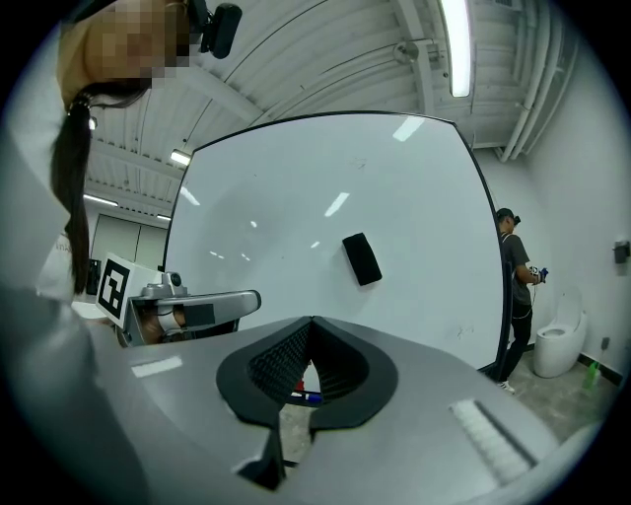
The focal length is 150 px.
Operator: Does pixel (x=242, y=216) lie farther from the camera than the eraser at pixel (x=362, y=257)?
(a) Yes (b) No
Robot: a
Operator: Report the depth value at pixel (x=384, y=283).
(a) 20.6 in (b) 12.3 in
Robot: b
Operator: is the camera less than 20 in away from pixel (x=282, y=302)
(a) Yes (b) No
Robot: a
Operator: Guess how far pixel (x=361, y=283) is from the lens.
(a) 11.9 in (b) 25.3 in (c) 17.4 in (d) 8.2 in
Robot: a
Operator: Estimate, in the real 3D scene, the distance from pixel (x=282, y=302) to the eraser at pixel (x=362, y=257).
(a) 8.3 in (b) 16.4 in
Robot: a
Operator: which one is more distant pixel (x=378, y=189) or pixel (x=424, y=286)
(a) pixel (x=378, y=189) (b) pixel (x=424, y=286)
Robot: a
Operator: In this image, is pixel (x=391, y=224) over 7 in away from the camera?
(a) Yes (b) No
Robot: a
